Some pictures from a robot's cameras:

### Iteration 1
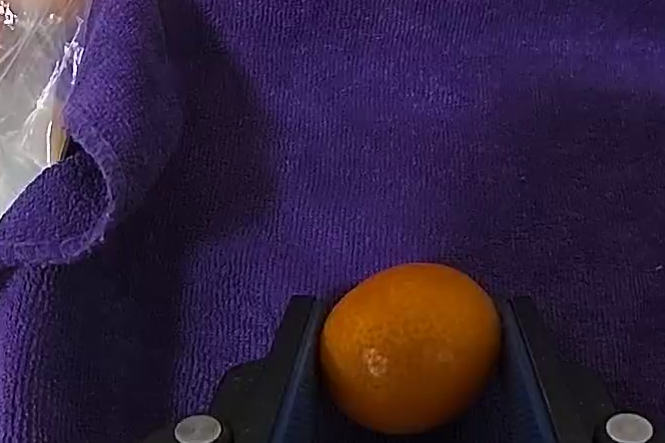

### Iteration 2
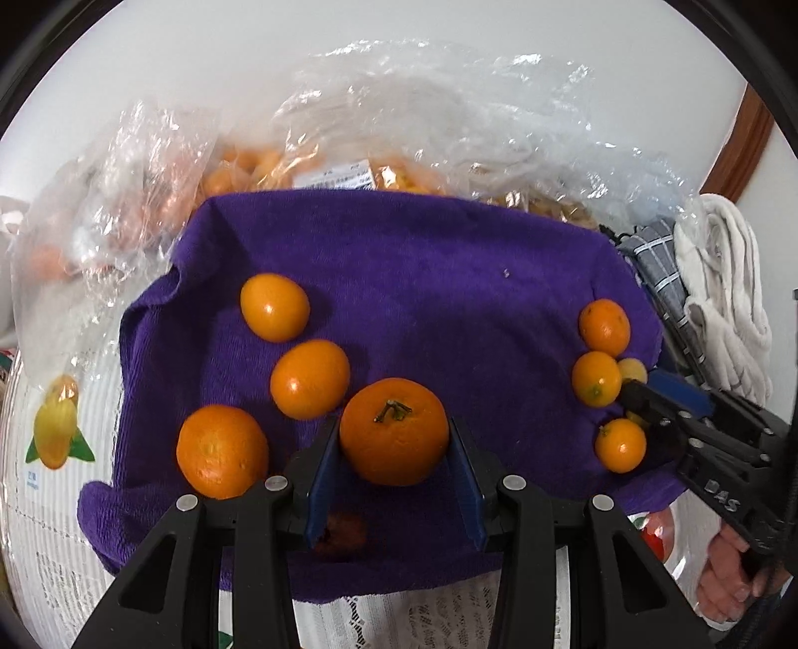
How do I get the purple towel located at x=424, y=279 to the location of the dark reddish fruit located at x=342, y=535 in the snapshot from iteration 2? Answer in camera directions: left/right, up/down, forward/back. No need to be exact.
1 inch left, 4 inches down, 4 inches back

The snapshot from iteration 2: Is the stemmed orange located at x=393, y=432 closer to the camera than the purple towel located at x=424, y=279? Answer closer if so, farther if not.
closer

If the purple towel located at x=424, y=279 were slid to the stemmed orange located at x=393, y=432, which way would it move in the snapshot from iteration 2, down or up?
down

